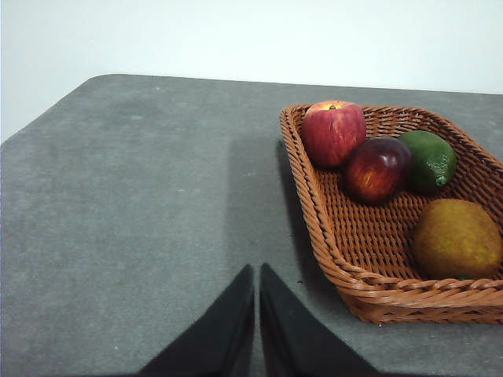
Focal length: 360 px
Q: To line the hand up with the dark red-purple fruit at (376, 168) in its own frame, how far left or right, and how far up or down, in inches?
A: 4.1 in to the right, then 1.0 in down
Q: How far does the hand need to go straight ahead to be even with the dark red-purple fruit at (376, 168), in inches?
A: 7.9 in
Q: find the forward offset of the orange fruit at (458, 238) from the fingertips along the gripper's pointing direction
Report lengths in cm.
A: 11.6 cm
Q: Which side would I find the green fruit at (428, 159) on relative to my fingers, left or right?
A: Right
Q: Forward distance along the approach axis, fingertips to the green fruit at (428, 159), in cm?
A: 22.8 cm
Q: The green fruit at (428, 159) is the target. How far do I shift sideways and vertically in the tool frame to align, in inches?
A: 6.4 in to the right, then 0.9 in down
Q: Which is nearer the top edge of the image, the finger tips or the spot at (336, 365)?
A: The finger tips
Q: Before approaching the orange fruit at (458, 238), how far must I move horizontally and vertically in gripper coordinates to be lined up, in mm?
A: 138 mm to the right, then 48 mm down
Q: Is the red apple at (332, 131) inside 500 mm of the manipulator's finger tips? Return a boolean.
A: True
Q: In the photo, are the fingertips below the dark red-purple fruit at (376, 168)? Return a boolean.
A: True
